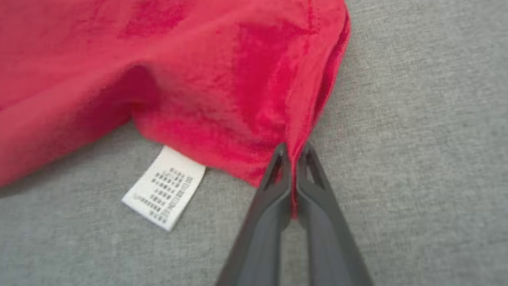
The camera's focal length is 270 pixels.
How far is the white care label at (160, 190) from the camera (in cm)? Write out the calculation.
Physical size ≈ 2.9 cm
Endpoints: (144, 217), (183, 155)
Size in the image = sqrt((183 - 144)^2 + (217 - 155)^2) = 73 px
Depth = focal length * physical size / size in the image = 270 * 2.9 / 73 = 10.7 cm
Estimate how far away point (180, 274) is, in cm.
9.9
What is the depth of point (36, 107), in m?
0.117
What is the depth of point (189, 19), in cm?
14.6
